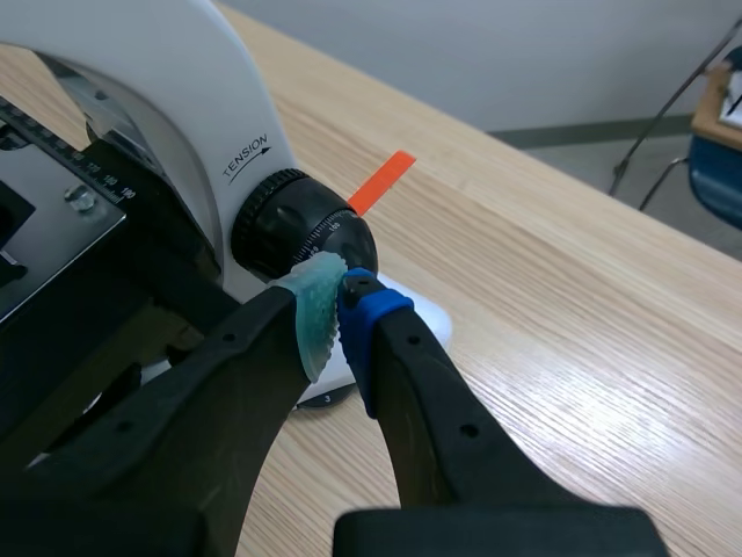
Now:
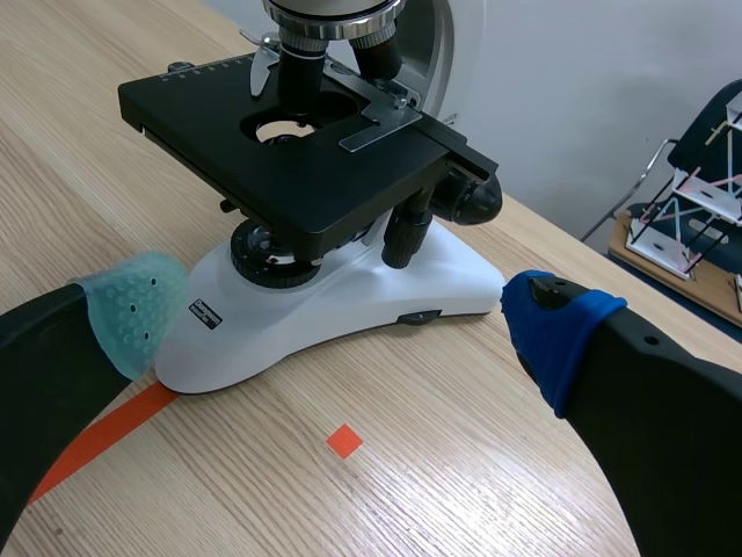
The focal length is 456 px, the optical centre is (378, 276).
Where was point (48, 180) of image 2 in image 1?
out of view
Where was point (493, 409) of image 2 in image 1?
hidden
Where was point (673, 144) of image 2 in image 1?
out of view
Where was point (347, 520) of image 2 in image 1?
out of view
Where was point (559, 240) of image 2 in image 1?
[568, 198]
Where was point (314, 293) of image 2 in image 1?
hidden
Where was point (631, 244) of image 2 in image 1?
[727, 115]
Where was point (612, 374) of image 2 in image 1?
on the gripper
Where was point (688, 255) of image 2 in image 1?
out of view
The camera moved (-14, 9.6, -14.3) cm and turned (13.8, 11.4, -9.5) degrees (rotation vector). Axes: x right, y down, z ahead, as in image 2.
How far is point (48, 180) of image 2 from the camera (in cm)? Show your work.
Same point in image 1: out of view, so can't triangulate
Depth ~ 41.8 cm
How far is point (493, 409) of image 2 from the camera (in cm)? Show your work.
Same point in image 1: hidden, so can't triangulate
Depth ~ 37.4 cm
